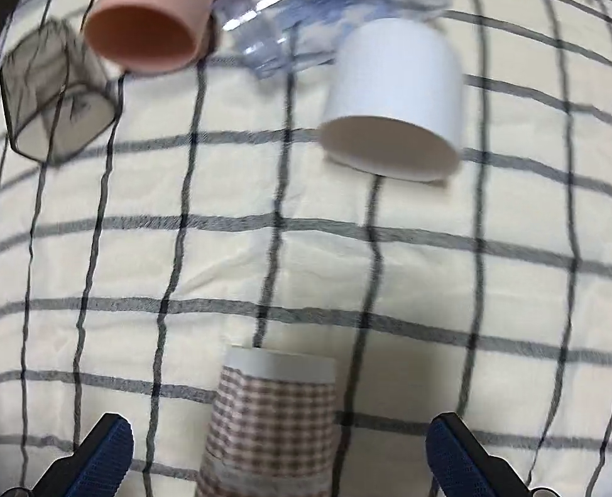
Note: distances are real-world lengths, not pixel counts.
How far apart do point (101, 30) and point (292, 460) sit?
258 mm

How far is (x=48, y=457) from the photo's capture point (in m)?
0.207

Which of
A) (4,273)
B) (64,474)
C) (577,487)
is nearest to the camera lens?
(64,474)

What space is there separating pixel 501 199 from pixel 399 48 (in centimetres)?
10.1

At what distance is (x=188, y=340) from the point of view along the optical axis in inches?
8.16

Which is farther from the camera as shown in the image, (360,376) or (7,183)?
(7,183)

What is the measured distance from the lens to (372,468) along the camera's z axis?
187 mm

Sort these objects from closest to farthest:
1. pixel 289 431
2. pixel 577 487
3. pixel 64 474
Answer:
pixel 64 474, pixel 289 431, pixel 577 487

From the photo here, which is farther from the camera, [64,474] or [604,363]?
[604,363]

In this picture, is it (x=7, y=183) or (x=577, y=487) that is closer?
(x=577, y=487)

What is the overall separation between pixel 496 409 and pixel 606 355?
0.083 meters

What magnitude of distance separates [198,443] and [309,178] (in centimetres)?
16.5

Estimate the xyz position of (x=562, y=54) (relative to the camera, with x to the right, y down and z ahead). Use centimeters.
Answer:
(17.9, -14.4, 20.3)

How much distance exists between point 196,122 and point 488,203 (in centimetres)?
17.7

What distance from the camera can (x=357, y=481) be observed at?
0.187 meters

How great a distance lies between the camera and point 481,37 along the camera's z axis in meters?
0.211

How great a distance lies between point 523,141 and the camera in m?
0.201

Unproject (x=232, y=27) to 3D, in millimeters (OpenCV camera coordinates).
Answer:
(-36, -119, 180)

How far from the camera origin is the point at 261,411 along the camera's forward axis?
0.144m

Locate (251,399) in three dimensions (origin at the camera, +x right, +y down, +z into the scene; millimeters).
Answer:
(-22, 60, 147)

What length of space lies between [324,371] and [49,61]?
0.246 meters

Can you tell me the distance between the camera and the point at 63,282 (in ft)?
0.731

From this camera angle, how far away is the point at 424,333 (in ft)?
0.637
